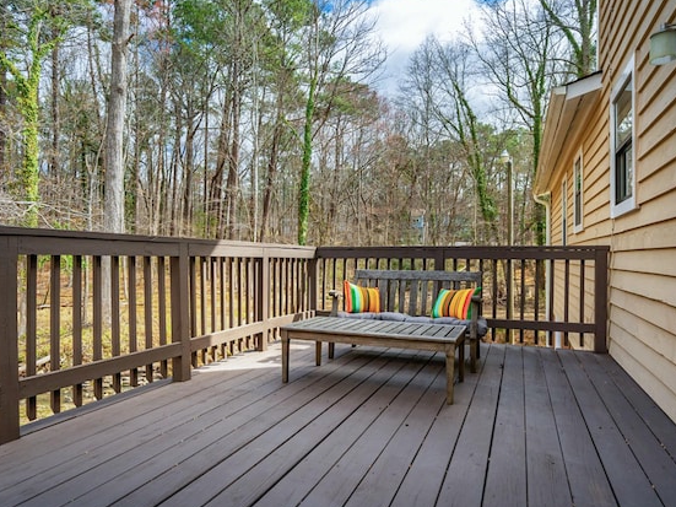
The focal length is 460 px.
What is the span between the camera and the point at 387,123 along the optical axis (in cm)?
1515

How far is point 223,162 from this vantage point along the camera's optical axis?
13564 mm

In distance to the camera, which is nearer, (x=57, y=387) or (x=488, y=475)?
(x=488, y=475)

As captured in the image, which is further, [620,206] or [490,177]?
[490,177]

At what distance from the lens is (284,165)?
47.0 feet

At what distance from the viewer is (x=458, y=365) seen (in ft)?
11.8

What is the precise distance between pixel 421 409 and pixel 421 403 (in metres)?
0.12

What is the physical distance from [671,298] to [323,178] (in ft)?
40.7

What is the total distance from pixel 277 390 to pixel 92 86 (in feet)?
40.2

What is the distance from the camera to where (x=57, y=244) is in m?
2.35

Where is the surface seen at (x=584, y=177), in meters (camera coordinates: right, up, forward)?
(3.09, 0.95, 5.84)

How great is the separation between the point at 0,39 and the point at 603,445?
12263 mm

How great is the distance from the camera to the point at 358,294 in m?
4.41

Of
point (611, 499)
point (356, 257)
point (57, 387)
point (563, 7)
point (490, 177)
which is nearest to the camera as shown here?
point (611, 499)

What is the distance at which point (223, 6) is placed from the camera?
1124 centimetres

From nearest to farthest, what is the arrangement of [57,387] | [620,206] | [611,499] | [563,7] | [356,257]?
[611,499] → [57,387] → [620,206] → [356,257] → [563,7]

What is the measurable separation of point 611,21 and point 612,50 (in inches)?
16.6

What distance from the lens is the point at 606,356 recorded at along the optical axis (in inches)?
166

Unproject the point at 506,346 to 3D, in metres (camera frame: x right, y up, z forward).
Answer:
(1.70, -0.94, 4.71)

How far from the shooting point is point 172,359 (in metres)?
3.25

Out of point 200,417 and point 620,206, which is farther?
point 620,206

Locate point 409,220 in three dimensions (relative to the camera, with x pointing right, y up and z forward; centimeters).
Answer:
(238, 111, 1552)

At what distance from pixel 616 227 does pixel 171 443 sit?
3.93 meters
